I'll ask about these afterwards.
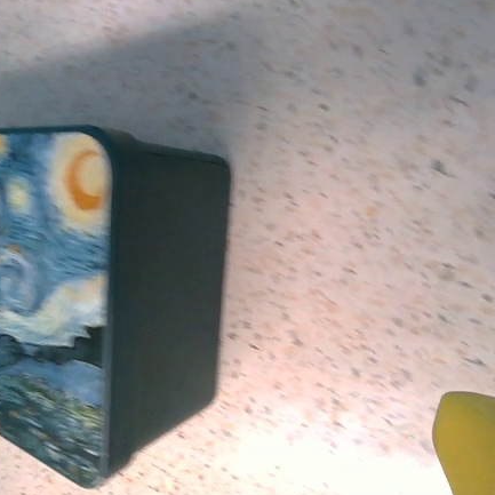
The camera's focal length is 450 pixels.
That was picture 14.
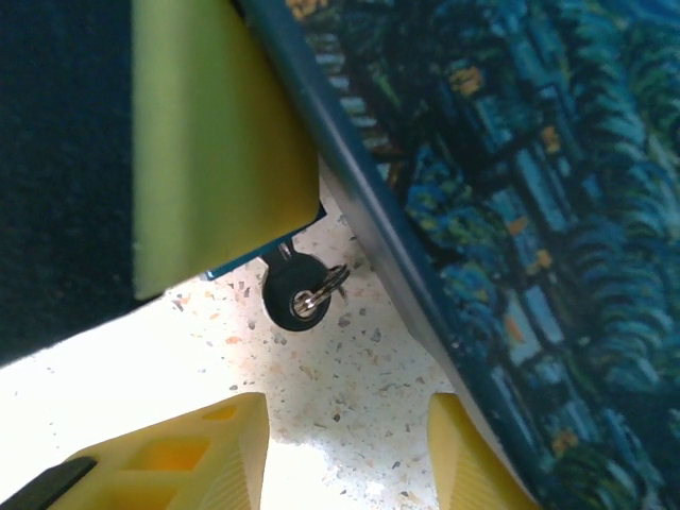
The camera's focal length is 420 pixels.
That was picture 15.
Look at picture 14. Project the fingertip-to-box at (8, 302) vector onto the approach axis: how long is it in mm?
81 mm.

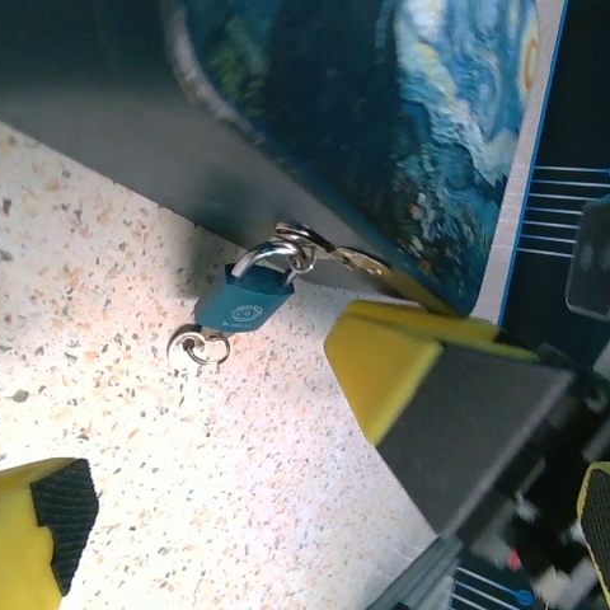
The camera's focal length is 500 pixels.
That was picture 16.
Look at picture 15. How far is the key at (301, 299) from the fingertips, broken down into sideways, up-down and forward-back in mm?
Left: 12 mm, up: 13 mm, forward: 28 mm.

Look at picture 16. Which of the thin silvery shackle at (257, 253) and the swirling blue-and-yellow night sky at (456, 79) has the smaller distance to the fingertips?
The thin silvery shackle.

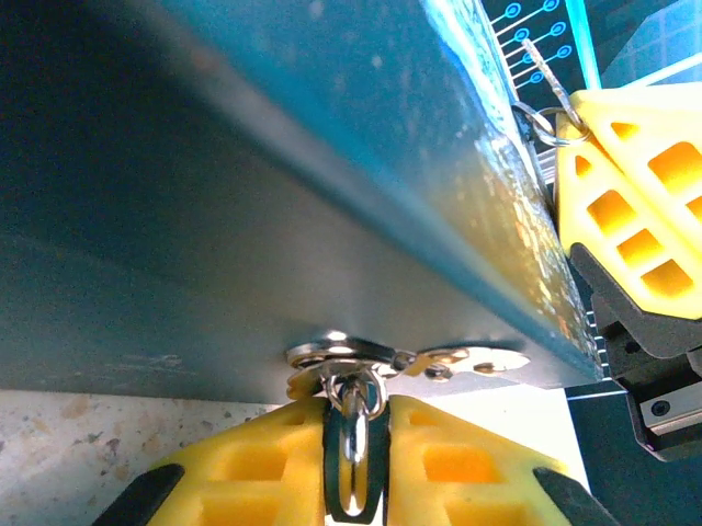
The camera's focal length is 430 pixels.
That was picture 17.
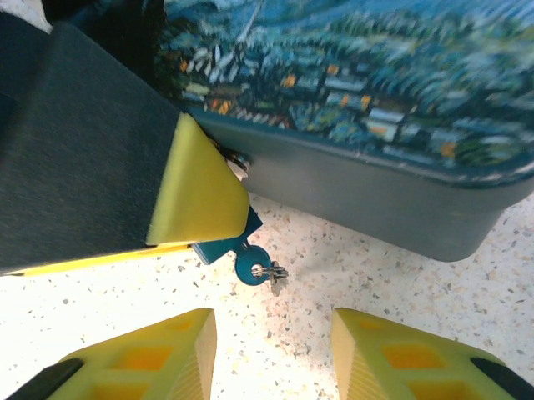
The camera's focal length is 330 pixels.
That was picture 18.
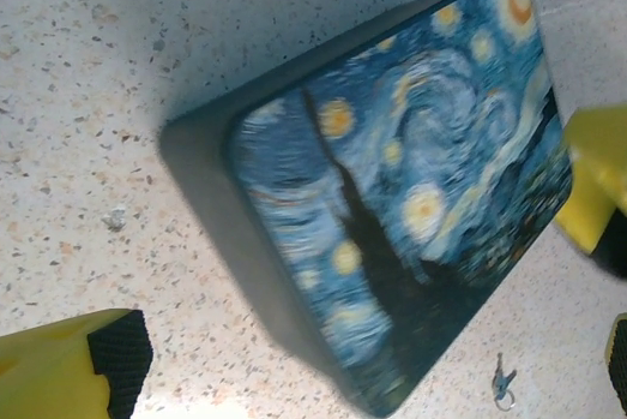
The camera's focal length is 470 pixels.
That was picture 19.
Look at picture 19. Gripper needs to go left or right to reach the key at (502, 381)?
Right.

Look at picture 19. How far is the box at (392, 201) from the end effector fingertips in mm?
81 mm.

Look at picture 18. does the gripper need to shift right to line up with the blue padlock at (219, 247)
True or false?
False.

